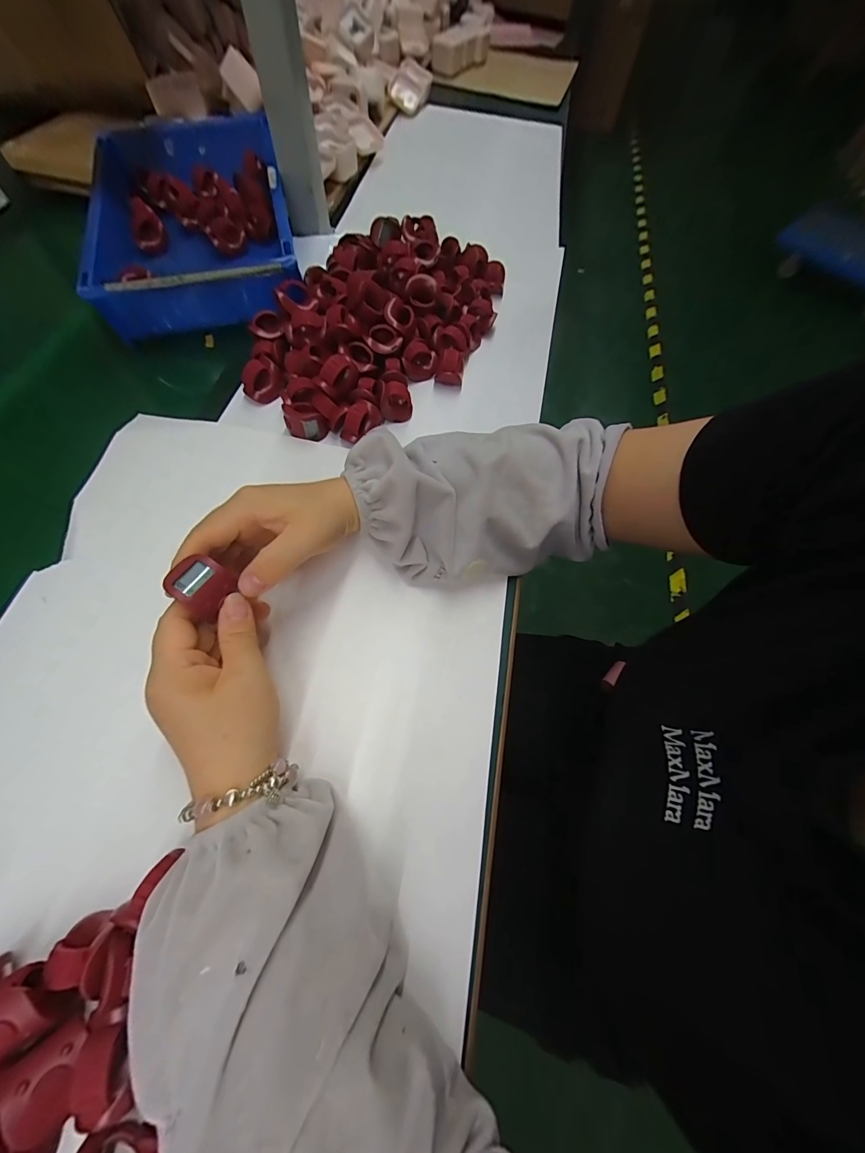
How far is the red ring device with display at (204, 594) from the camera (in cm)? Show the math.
Edge pixels: (170, 569), (222, 605)
Physical span ≈ 3.9 cm
Span in the image = √((222 - 170)² + (605 - 569)²) = 63 px
Focal length ≈ 390 px
Depth = focal length · physical span / span in the image = 390 · 3.9 / 63 = 24.1 cm
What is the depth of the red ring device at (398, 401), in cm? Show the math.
Edge pixels: (393, 379), (393, 423)
Physical span ≈ 4.4 cm
Span in the image = 423 - 379 = 44 px
Depth = focal length · physical span / span in the image = 390 · 4.4 / 44 = 39.0 cm
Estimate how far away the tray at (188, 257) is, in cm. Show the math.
Edge pixels: (185, 120), (185, 333)
Physical span ≈ 25.8 cm
Span in the image = 333 - 120 = 213 px
Depth = focal length · physical span / span in the image = 390 · 25.8 / 213 = 47.2 cm
